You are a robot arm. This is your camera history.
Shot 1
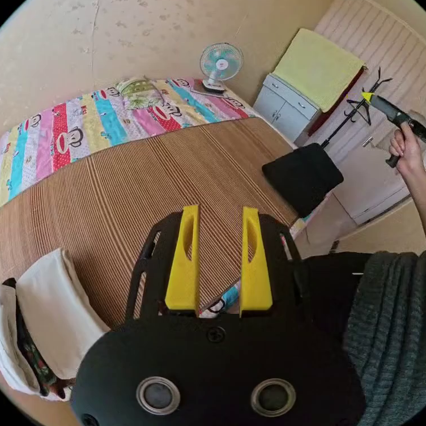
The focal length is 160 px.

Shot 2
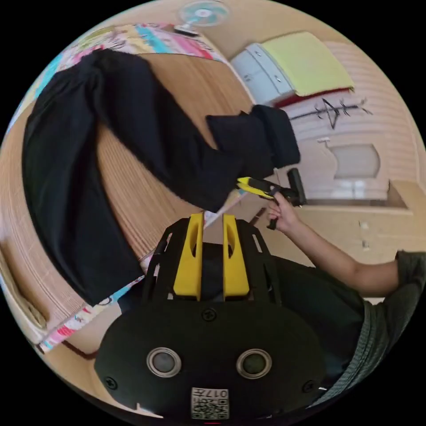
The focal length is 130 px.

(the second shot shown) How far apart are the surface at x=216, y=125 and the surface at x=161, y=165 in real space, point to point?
314 mm.

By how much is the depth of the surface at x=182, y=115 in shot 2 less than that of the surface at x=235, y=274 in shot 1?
276 mm.

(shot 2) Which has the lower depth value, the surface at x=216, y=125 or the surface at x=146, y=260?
The surface at x=146, y=260.

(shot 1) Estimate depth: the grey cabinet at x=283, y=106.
2073 mm.

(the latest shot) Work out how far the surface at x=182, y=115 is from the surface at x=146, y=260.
507 mm.

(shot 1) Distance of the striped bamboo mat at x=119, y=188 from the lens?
676 mm.

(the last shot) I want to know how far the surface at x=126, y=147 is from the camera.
279 mm.

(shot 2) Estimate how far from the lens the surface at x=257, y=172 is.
600 mm.

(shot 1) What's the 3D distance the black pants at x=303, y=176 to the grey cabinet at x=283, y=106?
1887 mm.

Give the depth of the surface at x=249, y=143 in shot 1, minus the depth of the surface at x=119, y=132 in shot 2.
876 mm.

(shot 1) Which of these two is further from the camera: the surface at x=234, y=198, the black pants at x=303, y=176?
The black pants at x=303, y=176.

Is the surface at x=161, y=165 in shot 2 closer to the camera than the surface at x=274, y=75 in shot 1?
Yes.

